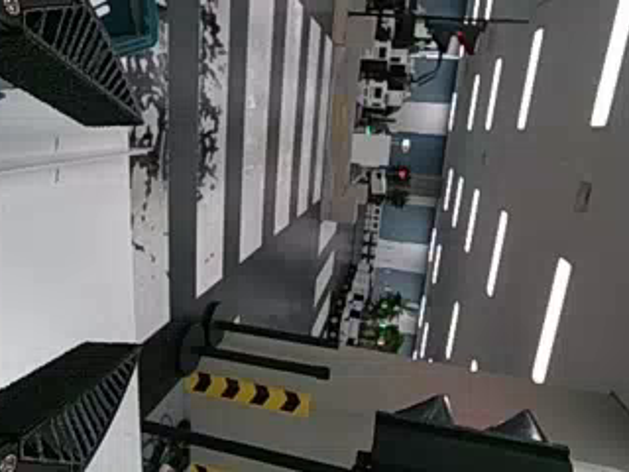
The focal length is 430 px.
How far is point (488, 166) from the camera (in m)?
7.59
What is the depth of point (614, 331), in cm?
288.6
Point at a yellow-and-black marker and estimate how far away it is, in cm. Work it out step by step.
Pixel: (274, 398)
Edges: (188, 379), (309, 407)
Apparent size = √((309 − 188)² + (407 − 379)²) = 124 px
Physical size ≈ 77.2 cm
Distance = focal length × physical size / apparent size = 430 × 77.2 / 124 = 267.7 cm
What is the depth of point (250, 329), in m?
2.95
